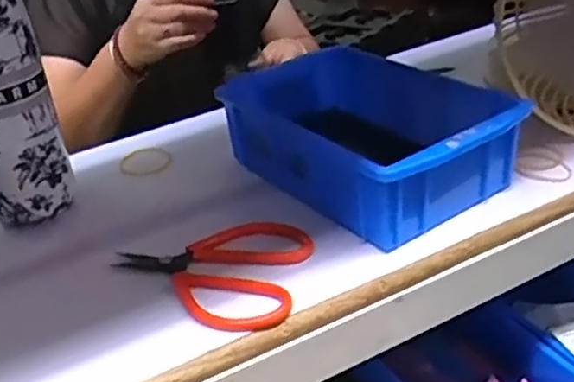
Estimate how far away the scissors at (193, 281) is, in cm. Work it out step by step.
Edges: (115, 267), (293, 226)
Actual size across the view ~ 11.4 cm
Size in pixels = sqrt((293 - 115)**2 + (267 - 226)**2) = 183 px
Focal length ~ 670 px
Distance = focal length * actual size / size in pixels = 670 * 11.4 / 183 = 41.7 cm
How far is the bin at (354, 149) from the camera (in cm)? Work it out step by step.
Edges: (214, 93), (511, 182)
Actual size across the view ~ 22.5 cm
Size in pixels = sqrt((511 - 214)**2 + (182 - 93)**2) = 310 px
Distance = focal length * actual size / size in pixels = 670 * 22.5 / 310 = 48.6 cm
